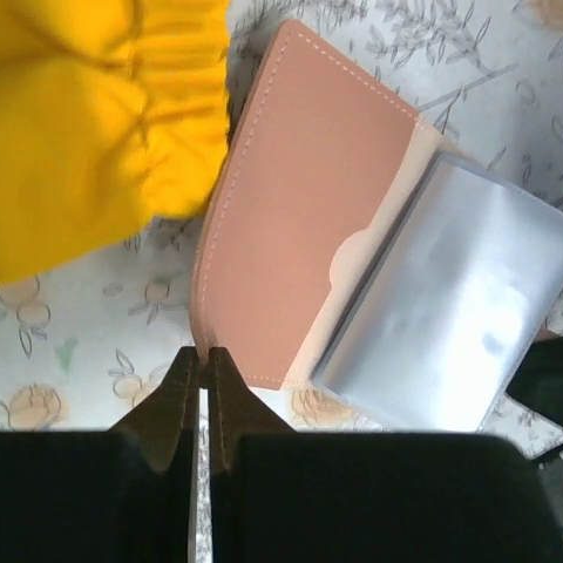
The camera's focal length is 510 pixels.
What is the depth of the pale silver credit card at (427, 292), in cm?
18.5
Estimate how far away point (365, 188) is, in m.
0.169
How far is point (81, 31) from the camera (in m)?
0.120
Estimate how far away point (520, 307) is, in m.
0.175
